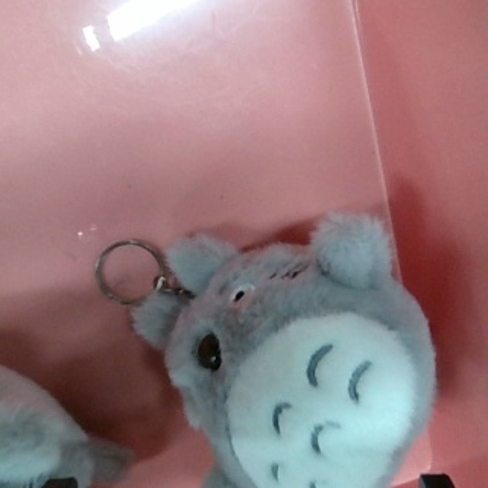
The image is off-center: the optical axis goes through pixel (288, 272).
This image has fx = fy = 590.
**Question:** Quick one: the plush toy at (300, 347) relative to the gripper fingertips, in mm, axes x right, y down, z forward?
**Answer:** 14, -39, 3

